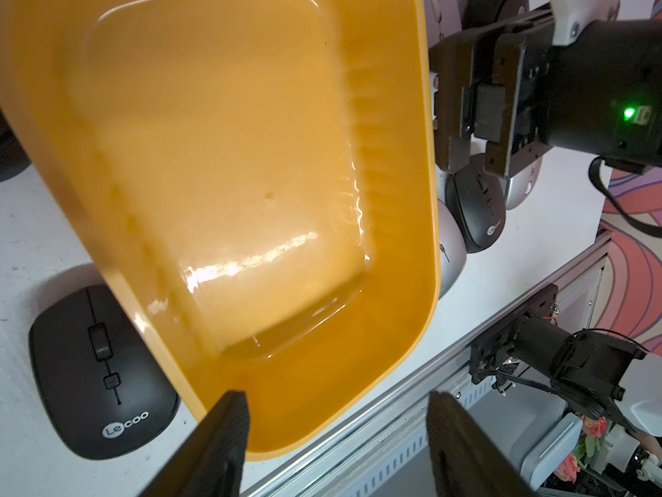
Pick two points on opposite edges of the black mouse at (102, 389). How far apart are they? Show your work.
True size ≈ 8.4 cm
Opposite edges: (49, 308), (139, 447)
Size in pixels = √((139 − 49)² + (447 − 308)²) = 166 px
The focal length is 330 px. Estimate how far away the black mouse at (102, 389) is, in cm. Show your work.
Depth = focal length × true size / size in pixels = 330 × 8.4 / 166 = 16.7 cm
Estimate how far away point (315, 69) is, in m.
0.198
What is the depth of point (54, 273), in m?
0.160
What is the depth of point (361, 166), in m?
0.233
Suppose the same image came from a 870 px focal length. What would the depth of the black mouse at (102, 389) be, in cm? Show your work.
Depth = focal length × true size / size in pixels = 870 × 8.4 / 166 = 44.0 cm
